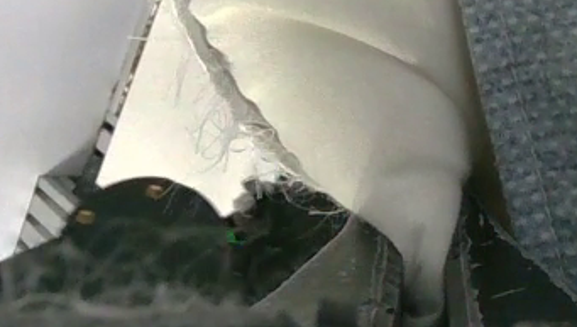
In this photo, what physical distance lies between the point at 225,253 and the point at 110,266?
34 millimetres

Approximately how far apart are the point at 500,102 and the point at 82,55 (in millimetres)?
699

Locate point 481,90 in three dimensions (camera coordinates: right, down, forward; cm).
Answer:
(3.1, -1.2, 11.4)

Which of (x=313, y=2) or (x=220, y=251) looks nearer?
(x=313, y=2)

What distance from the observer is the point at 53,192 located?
31.01 inches

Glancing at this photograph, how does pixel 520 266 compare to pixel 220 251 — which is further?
pixel 220 251

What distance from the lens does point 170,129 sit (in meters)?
0.68

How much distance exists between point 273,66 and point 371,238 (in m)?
0.03

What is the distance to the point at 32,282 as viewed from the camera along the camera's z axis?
23.4cm

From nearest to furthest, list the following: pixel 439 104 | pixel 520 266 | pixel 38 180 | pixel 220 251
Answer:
pixel 520 266 < pixel 439 104 < pixel 220 251 < pixel 38 180

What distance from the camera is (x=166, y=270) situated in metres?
0.23

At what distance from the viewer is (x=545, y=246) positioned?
0.11 metres

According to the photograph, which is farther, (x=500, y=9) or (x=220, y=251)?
(x=220, y=251)

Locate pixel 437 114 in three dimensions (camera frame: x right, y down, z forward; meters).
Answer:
(0.023, -0.008, 0.112)

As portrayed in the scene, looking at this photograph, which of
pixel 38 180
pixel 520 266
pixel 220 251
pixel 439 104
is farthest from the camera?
pixel 38 180

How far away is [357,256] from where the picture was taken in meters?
0.10

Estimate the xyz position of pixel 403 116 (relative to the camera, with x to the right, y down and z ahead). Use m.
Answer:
(0.018, -0.007, 0.112)

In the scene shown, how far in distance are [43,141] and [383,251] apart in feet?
2.40

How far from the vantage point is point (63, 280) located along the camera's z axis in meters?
0.23

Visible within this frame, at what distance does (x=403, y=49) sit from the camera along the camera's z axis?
0.11m

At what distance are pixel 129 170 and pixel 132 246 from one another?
488mm

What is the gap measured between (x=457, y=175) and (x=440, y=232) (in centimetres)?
1.0

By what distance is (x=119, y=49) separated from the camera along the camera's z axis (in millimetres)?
784
